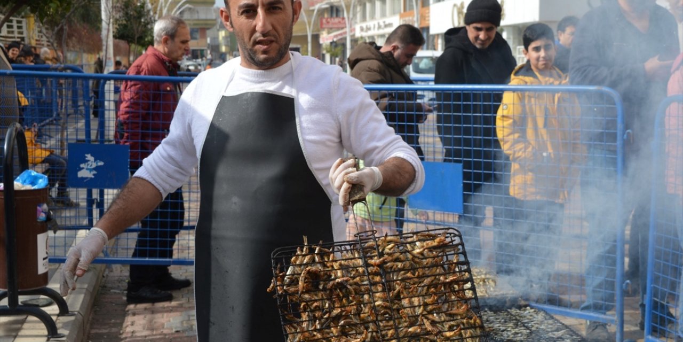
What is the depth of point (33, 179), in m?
5.129
